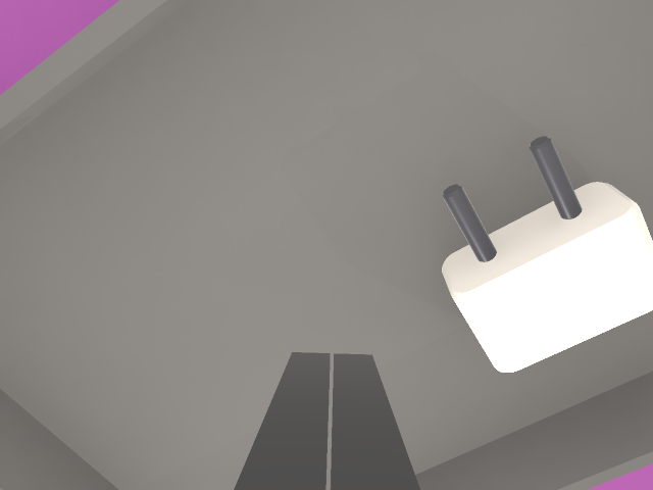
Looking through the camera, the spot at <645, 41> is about 107 mm away.
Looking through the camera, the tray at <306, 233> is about 125 mm away.
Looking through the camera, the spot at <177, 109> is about 113 mm away.
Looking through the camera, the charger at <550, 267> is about 107 mm away.
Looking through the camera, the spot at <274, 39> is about 107 mm away.
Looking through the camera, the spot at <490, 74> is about 110 mm away.
